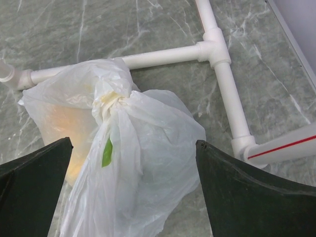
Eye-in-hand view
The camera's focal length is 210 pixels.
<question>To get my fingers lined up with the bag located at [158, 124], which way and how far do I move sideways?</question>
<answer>0.024 metres right</answer>
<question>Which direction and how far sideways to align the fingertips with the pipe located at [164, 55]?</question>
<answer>0.047 metres right</answer>
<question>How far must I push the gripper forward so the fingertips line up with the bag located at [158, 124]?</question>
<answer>0.047 metres</answer>
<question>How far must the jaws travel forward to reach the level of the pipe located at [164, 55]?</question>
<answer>0.241 metres</answer>
